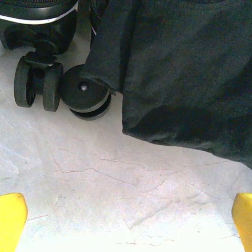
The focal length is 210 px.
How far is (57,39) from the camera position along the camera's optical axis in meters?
0.228

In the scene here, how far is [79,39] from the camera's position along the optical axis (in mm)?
298

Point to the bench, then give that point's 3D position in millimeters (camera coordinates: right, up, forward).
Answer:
(120, 178), at (-7, -67, 260)

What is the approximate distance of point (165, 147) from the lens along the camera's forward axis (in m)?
0.288

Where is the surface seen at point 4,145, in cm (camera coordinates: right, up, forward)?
(-14.0, -2.2, 23.7)

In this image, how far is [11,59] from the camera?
266mm

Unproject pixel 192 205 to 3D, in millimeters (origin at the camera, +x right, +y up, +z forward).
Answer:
(89, -106, 275)

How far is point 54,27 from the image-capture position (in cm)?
21.3

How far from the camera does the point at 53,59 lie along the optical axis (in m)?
0.221

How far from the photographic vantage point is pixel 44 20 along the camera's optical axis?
178 millimetres

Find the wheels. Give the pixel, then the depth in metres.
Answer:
[36, 84], 0.222 metres

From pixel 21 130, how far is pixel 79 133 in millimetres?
68

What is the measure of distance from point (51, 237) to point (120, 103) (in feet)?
0.597

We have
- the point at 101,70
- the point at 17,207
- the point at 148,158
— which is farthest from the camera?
the point at 148,158

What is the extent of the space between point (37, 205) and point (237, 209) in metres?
0.210

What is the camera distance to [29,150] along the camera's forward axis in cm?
24.2

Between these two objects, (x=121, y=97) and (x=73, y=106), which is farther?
(x=121, y=97)

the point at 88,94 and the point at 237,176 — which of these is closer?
the point at 88,94

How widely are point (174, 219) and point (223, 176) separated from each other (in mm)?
99
